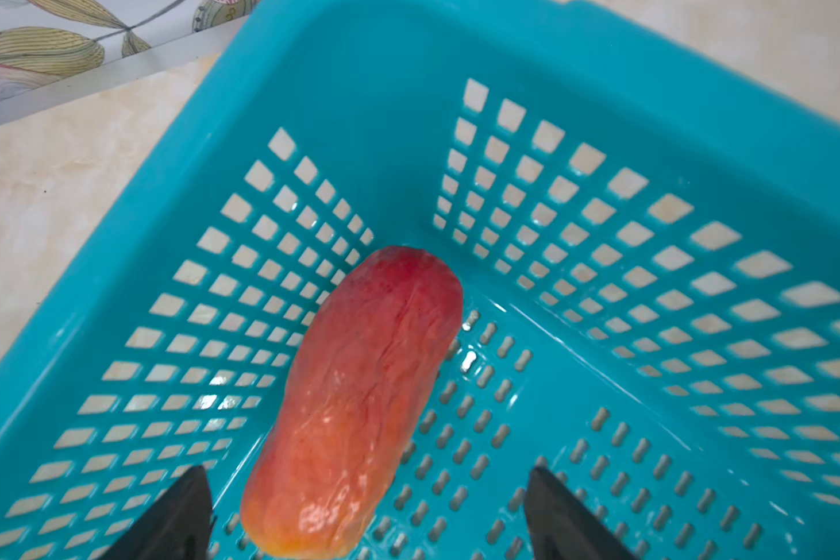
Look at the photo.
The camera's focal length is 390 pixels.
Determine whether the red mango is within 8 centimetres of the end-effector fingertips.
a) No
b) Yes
b
